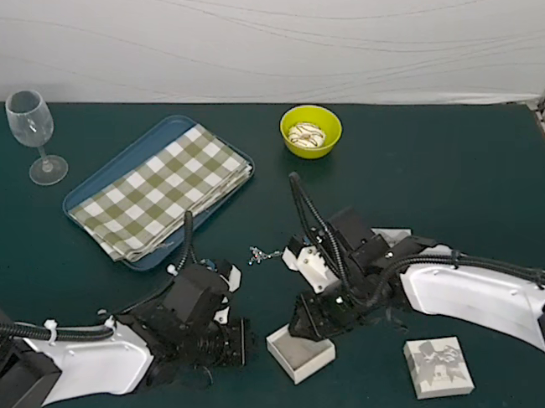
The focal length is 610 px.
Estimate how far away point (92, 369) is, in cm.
56.0
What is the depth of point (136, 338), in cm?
66.7
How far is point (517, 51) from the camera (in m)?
1.17
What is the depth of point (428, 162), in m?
1.18
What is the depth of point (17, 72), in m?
1.21
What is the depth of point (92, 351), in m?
0.56
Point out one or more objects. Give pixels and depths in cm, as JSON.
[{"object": "white striped item in bowl", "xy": [306, 134], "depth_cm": 115.3}, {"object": "blue rectangular tray", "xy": [129, 162], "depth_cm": 114.1}, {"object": "green checked cloth", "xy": [147, 206], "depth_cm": 107.7}, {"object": "clear wine glass", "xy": [28, 116], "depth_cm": 99.7}, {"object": "yellow-green plastic bowl", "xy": [329, 121], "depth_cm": 116.2}]
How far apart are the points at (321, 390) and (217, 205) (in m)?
0.35
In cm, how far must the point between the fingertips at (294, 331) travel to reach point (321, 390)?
9.0
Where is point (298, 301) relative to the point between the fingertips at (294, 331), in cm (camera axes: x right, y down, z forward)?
-0.4, -6.6, -9.3
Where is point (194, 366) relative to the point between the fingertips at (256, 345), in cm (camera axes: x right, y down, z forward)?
-8.2, -1.0, -12.3
